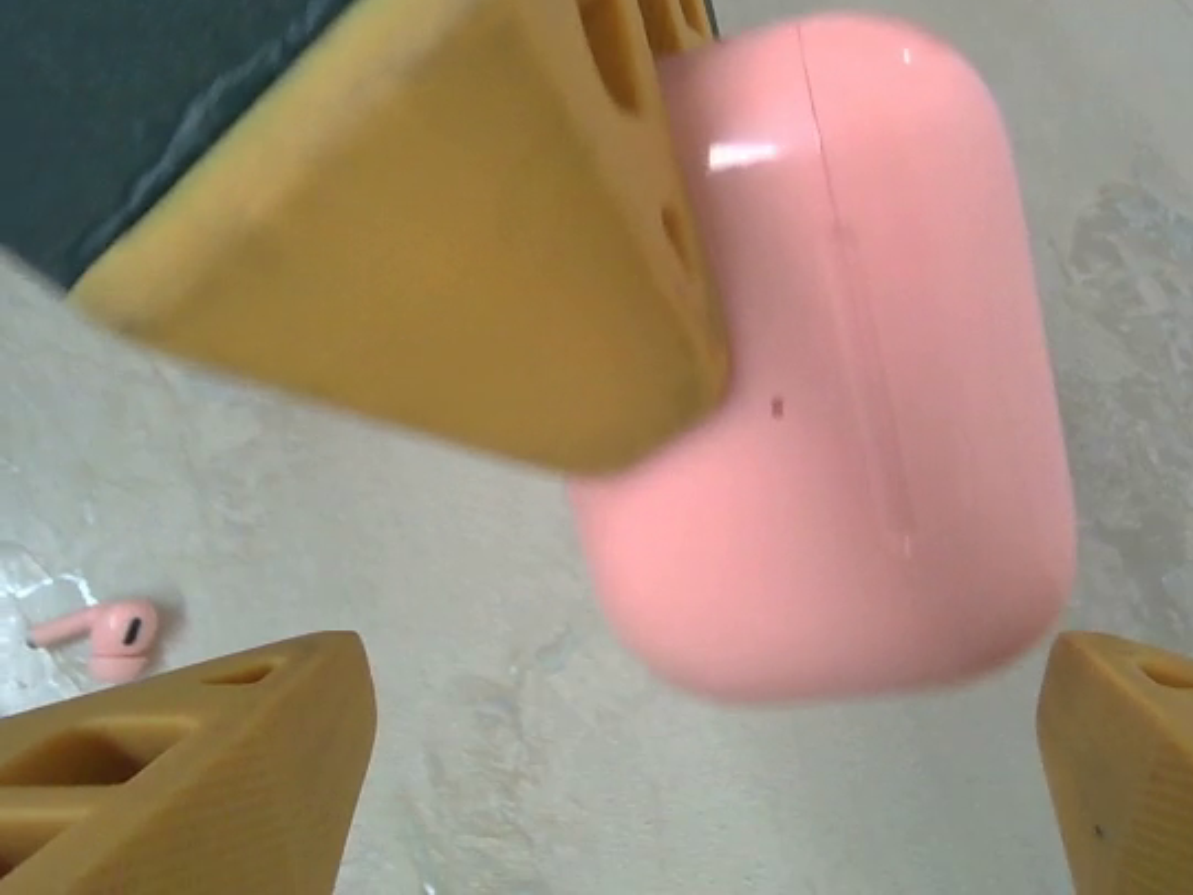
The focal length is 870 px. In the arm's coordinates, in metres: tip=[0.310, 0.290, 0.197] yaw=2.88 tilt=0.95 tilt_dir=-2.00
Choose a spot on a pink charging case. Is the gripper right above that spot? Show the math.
Pink charging case: pixel (854, 532)
Where the gripper would land: (706, 673)
Gap right in the image ≈ 0.004 m
Gap up in the image ≈ 0.007 m
Image right, in the arm's axes = (cos(yaw), sin(yaw)) = (cos(2.88), sin(2.88)) = (-0.966, 0.259)
Image up, in the arm's axes = (-sin(yaw), cos(yaw)) = (-0.259, -0.966)
Move = gap right × image right + gap up × image up = 0.004 × (-0.966, 0.259) + 0.007 × (-0.259, -0.966) = (-0.006, -0.006) m
New position = tip + move = (0.310, 0.290) + (-0.006, -0.006) = (0.304, 0.284) m
Length of the move = √((-0.006)² + (-0.006)²) = 0.008 m
Lined up (within 0.02 m)? 0.008 < 0.02, so yes
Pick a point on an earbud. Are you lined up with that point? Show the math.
Earbud: pixel (120, 629)
Where the gripper would land: (706, 673)
Gap right in the image ≈ -0.126 m
Gap up in the image ≈ 0.027 m
Image right, in the arm's axes = (cos(yaw), sin(yaw)) = (cos(2.88), sin(2.88)) = (-0.966, 0.259)
Image up, in the arm's axes = (-sin(yaw), cos(yaw)) = (-0.259, -0.966)
Move = gap right × image right + gap up × image up = -0.126 × (-0.966, 0.259) + 0.027 × (-0.259, -0.966) = (0.115, -0.059) m
New position = tip + move = (0.310, 0.290) + (0.115, -0.059) = (0.425, 0.231) m
Length of the move = √(0.115² + (-0.059)²) = 0.129 m
Lined up (within 0.02 m)? 0.129 ≥ 0.02, so no
